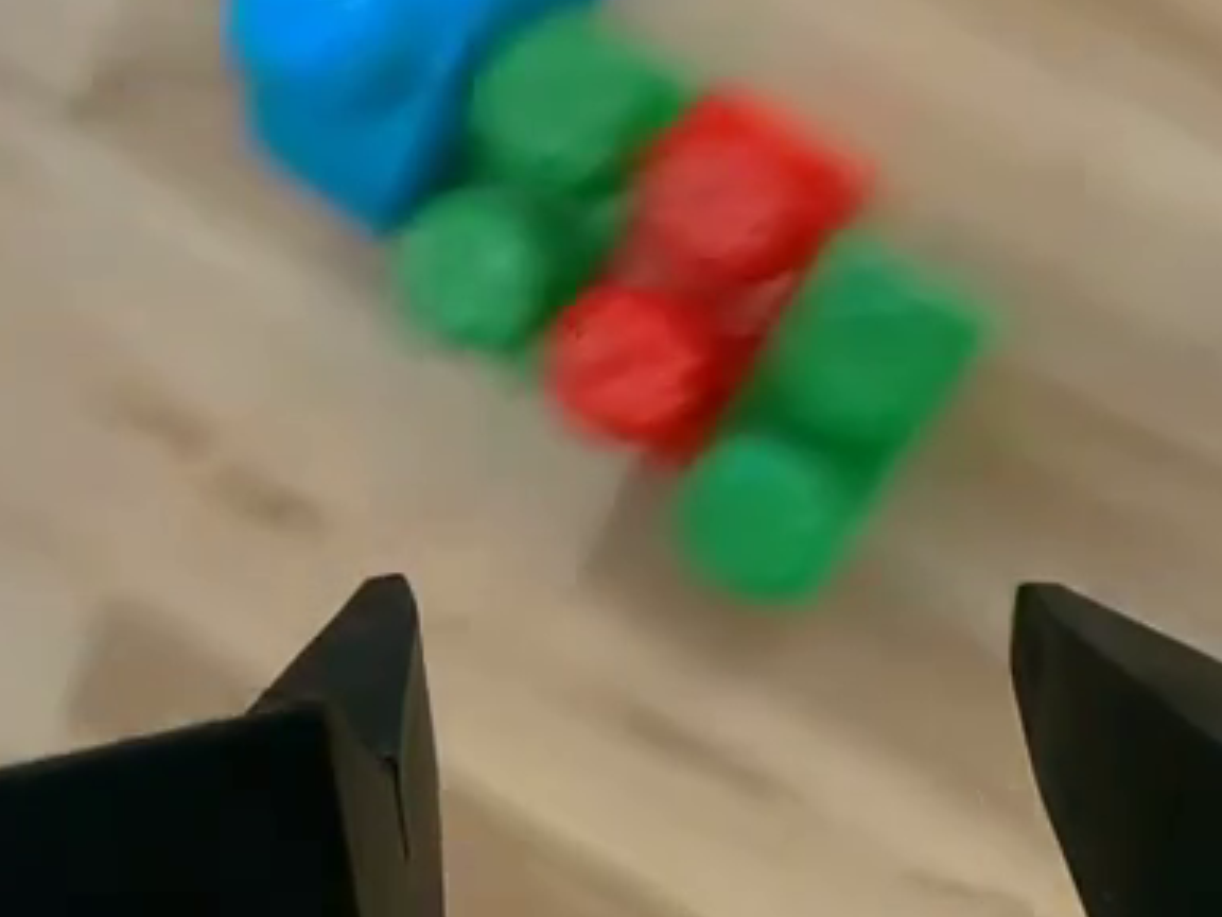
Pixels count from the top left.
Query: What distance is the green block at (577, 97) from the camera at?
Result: Around 166 mm
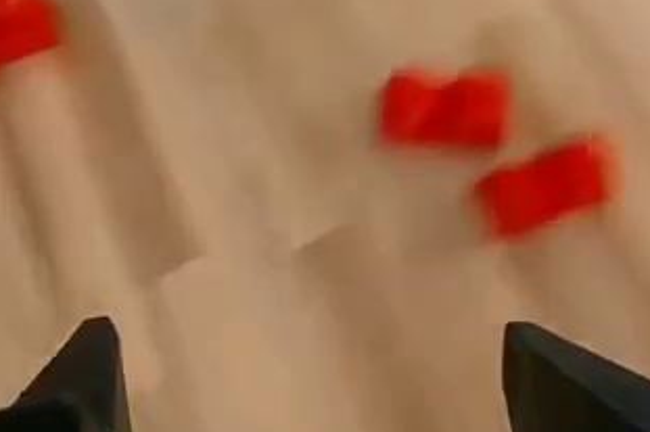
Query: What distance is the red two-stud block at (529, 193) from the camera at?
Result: Around 311 mm
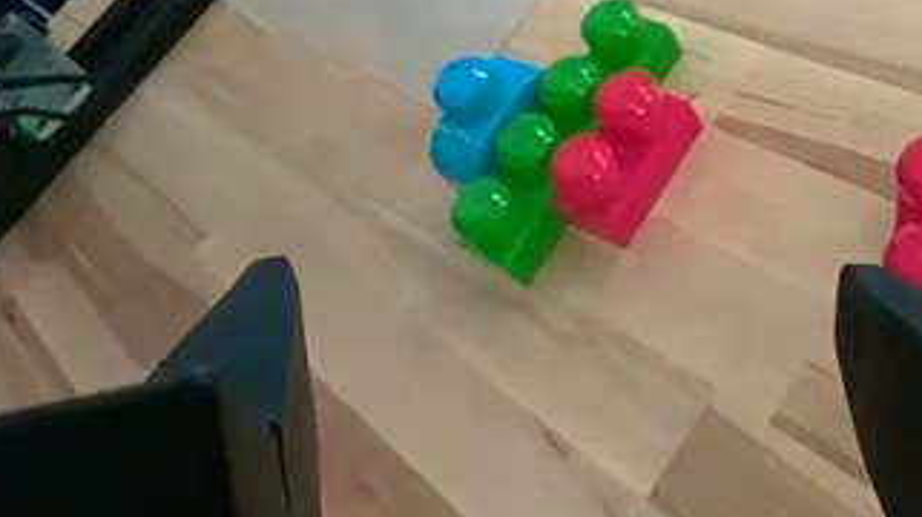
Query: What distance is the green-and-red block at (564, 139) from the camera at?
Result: Around 383 mm
